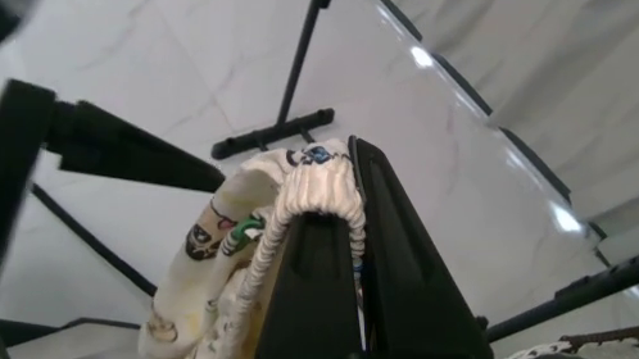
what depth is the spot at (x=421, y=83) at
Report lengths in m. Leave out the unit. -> 1.536
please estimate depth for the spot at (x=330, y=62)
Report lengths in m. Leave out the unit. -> 1.468
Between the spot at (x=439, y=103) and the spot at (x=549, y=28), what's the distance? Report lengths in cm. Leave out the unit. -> 40.9
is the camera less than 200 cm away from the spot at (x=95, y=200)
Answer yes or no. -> Yes
